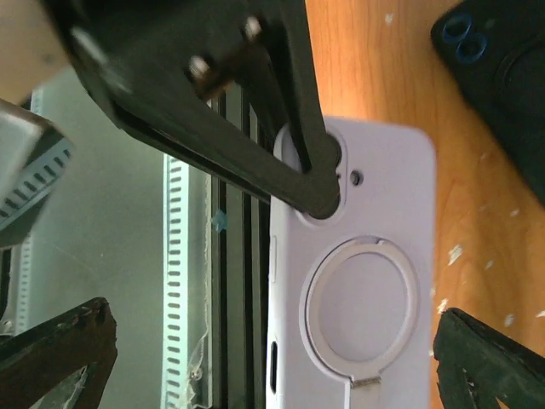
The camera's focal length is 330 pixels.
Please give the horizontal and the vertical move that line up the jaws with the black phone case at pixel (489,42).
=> 13.0 centimetres to the right, 6.7 centimetres up.
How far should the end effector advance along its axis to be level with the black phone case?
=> Approximately 15.8 centimetres.
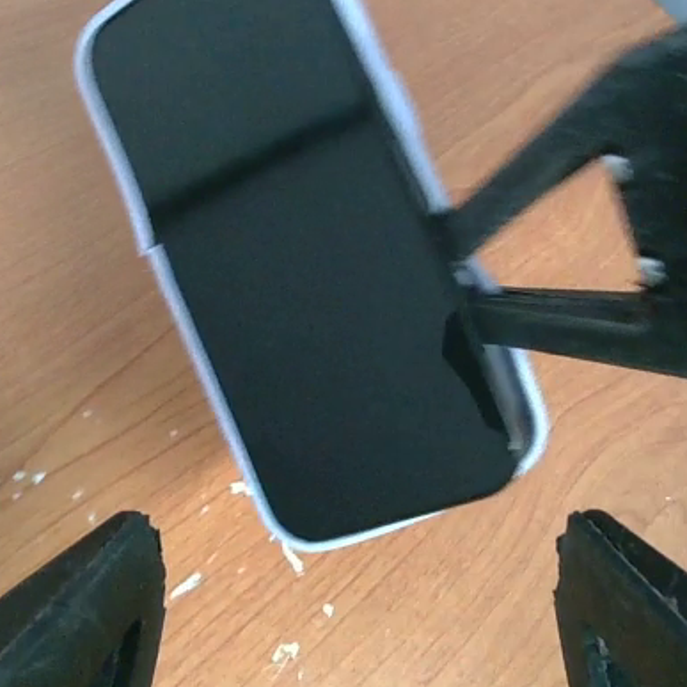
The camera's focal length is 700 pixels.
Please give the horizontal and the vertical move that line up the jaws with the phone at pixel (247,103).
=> 2.8 centimetres to the left, 4.4 centimetres up.
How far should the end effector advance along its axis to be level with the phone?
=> Approximately 10.1 centimetres.
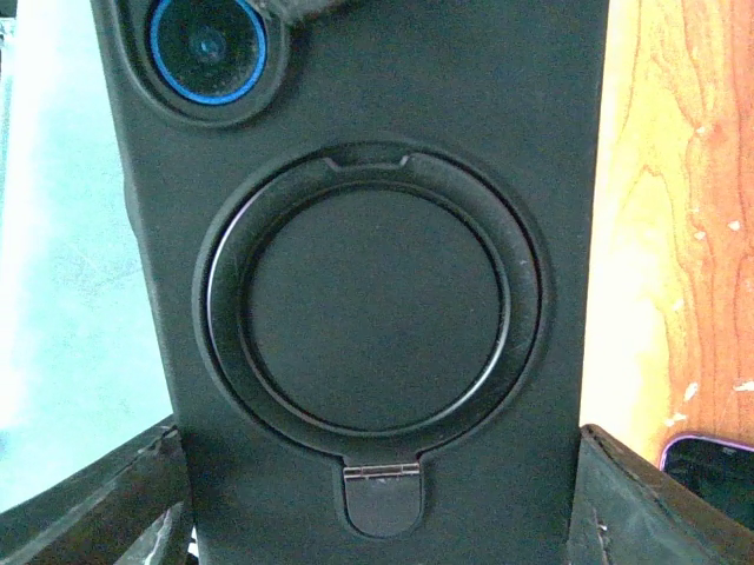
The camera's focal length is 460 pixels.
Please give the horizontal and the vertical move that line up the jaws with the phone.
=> 11.9 centimetres to the right, 6.3 centimetres down.
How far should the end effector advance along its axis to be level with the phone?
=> Approximately 4.6 centimetres.
